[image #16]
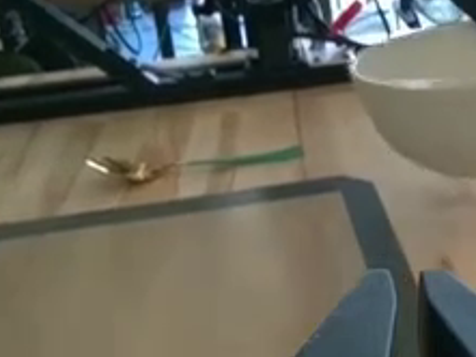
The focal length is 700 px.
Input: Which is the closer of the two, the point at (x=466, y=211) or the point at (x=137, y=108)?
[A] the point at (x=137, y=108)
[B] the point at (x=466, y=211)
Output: [B]
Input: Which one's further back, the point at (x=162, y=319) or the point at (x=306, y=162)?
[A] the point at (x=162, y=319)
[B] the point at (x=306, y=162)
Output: [B]
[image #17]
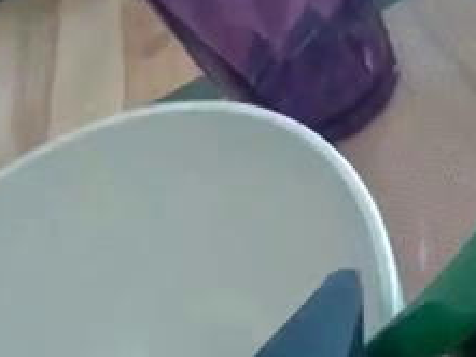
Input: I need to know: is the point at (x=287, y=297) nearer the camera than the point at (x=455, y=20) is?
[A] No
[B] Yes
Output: [B]
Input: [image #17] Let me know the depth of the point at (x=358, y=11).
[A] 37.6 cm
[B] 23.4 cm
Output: [B]
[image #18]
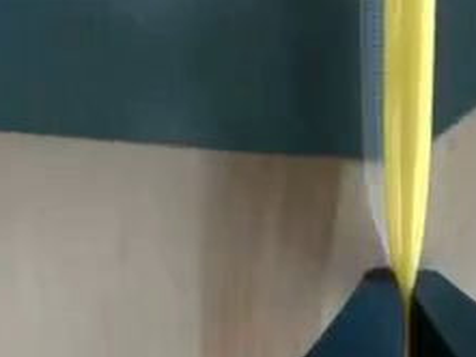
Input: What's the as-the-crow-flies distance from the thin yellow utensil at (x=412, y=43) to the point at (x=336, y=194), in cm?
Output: 2.5 cm
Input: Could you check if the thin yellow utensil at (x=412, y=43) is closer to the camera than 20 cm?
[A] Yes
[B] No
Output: [A]
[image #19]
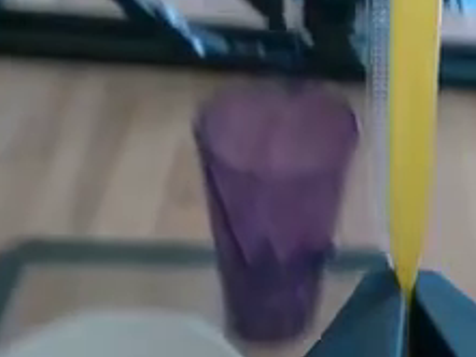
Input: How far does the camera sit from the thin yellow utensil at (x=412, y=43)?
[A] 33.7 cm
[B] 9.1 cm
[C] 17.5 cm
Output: [B]
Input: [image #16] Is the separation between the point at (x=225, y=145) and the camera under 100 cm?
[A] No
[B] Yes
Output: [B]
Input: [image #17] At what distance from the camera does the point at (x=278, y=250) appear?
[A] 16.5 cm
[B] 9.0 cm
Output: [A]
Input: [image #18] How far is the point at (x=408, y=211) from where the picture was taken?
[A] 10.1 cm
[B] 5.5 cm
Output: [A]
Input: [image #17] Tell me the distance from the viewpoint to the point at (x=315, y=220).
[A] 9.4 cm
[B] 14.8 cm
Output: [B]
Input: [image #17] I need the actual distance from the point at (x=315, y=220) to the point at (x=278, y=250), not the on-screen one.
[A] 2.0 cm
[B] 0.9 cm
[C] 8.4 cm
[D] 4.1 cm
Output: [A]
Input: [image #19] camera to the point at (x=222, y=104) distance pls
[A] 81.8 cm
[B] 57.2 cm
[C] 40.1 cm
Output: [C]
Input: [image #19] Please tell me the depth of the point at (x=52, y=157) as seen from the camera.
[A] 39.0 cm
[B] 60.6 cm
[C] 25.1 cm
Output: [B]
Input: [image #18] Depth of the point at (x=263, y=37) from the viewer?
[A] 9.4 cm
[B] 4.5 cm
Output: [A]
